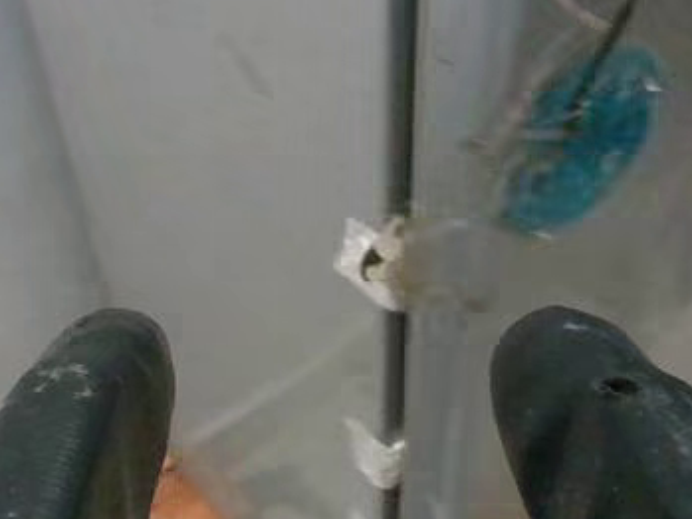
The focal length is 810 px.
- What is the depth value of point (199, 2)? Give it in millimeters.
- 353 millimeters
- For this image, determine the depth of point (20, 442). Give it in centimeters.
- 6 centimeters
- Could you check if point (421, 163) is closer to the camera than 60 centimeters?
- Yes
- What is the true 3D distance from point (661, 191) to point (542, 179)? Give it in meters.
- 0.08 meters
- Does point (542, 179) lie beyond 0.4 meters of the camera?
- No
